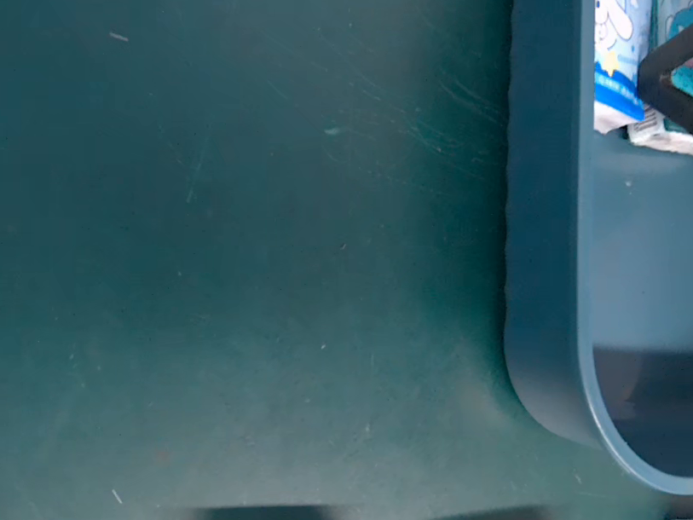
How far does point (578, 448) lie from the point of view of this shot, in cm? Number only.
24.1
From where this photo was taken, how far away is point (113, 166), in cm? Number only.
19.5
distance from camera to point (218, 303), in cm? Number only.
20.1
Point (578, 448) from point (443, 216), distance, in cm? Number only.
11.4
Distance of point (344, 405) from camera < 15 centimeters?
No.
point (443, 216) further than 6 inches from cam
Yes.
